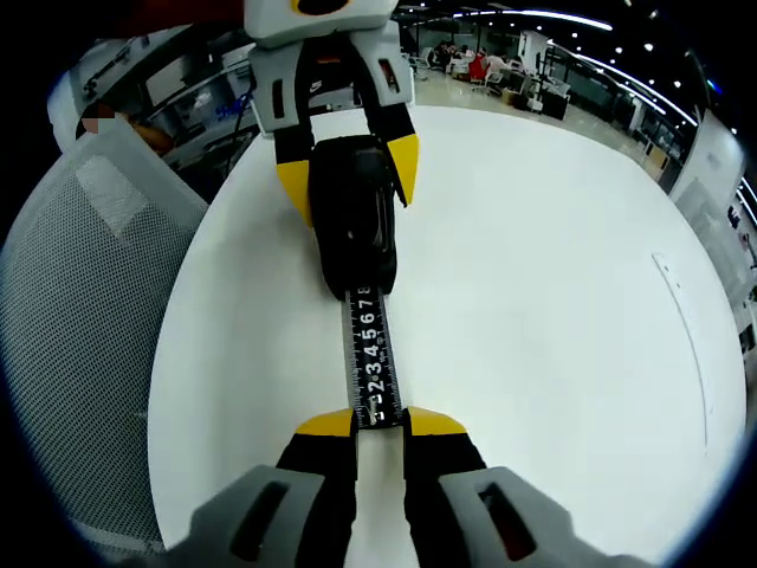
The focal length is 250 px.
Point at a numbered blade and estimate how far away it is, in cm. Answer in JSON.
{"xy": [376, 402], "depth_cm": 11.3}
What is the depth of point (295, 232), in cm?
20.4
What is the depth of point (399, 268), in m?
0.179
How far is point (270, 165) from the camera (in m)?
0.285
